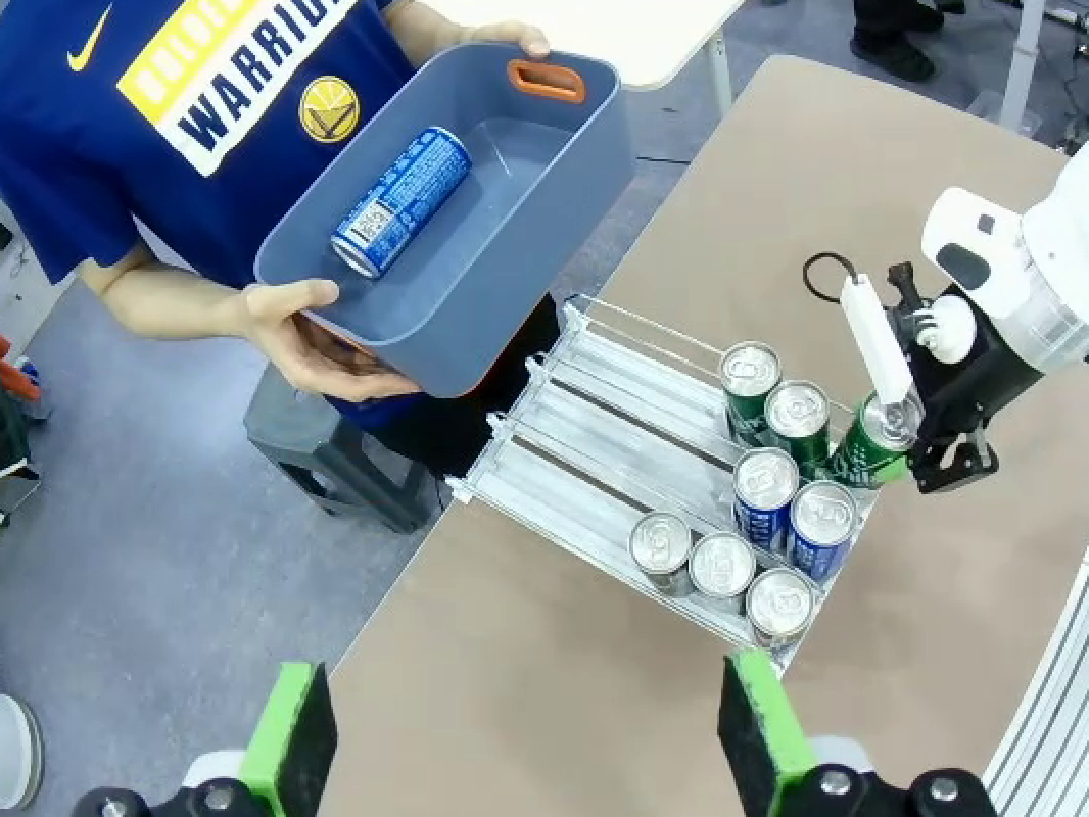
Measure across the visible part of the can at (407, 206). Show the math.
Physical span ≈ 5.3 cm
Edges: (378, 181), (427, 222)
Span in pixels = sqrt((427 - 378)^2 + (222 - 181)^2) = 64 px
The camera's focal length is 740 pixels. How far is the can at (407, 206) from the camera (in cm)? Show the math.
Distance = focal length * physical span / span in pixels = 740 * 5.3 / 64 = 61.3 cm
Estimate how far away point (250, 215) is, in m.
0.628
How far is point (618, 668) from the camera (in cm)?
66.0
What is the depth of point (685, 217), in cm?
83.0
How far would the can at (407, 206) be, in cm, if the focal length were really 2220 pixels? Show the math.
Distance = focal length * physical span / span in pixels = 2220 * 5.3 / 64 = 183.8 cm
